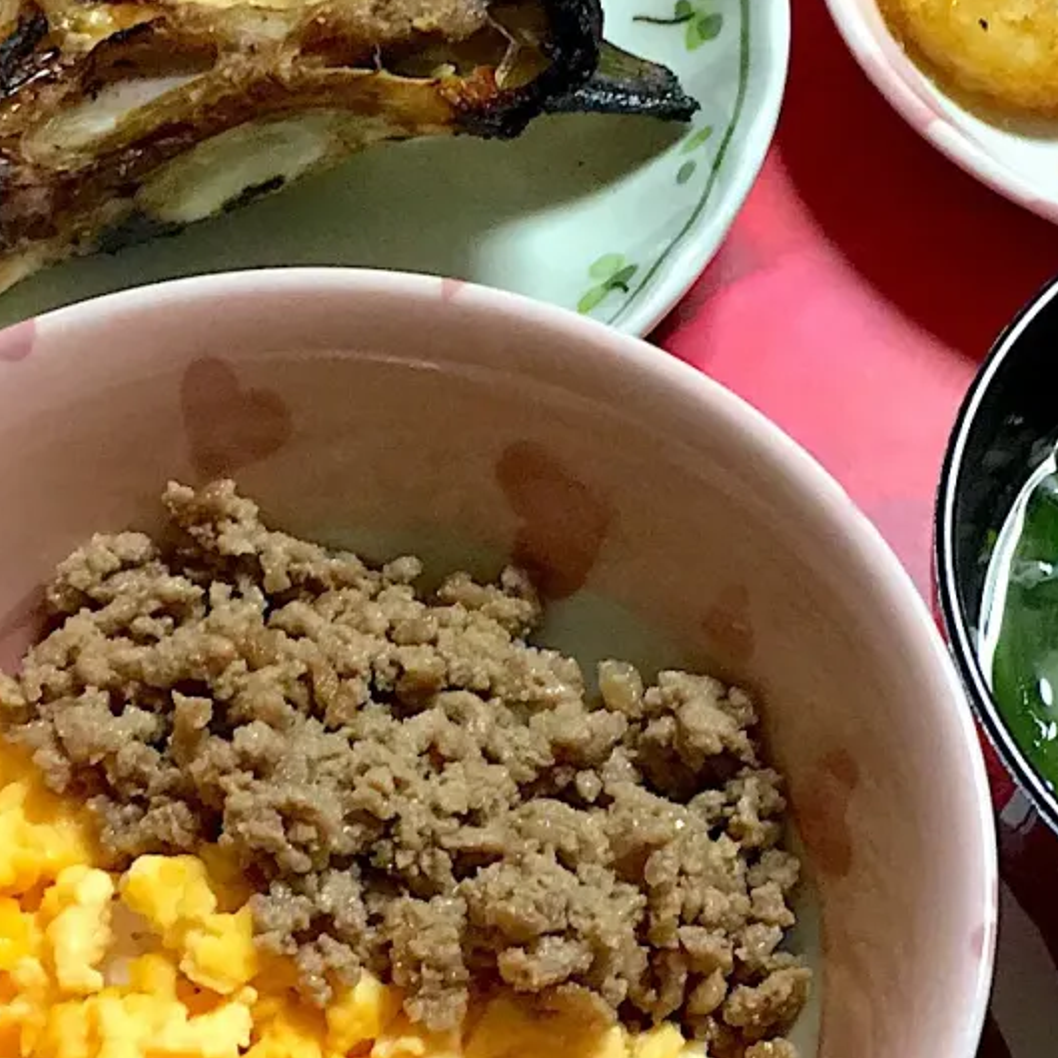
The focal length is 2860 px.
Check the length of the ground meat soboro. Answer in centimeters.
Approx. 9.4 cm
